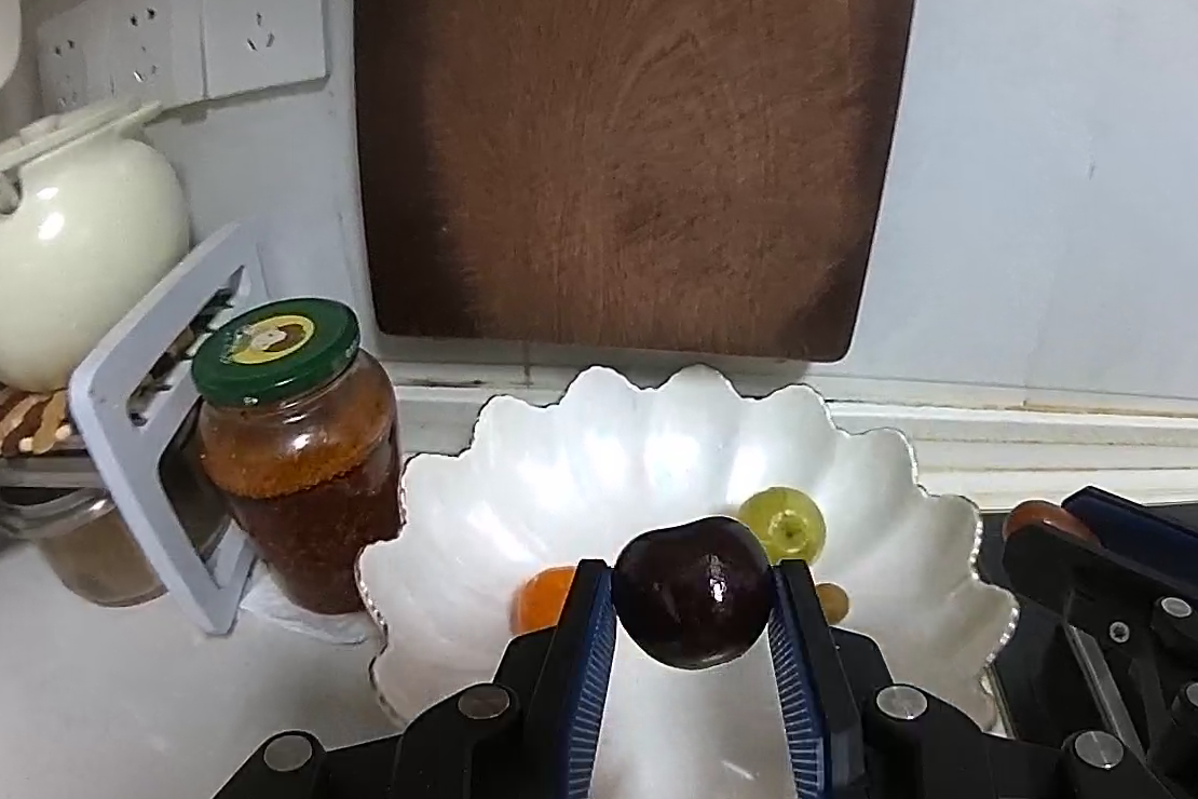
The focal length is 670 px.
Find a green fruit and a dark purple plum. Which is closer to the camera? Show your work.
Green fruit: pixel (783, 520), depth ≈ 32.0 cm
Dark purple plum: pixel (694, 607), depth ≈ 10.6 cm
Compare the depths: 10.6 < 32.0
Closer to the camera: dark purple plum
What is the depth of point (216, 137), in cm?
29.6
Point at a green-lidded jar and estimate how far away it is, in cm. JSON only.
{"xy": [302, 464], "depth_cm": 24.4}
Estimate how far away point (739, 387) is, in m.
0.409
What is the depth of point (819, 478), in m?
0.373
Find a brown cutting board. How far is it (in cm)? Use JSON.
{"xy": [640, 22], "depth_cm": 26.2}
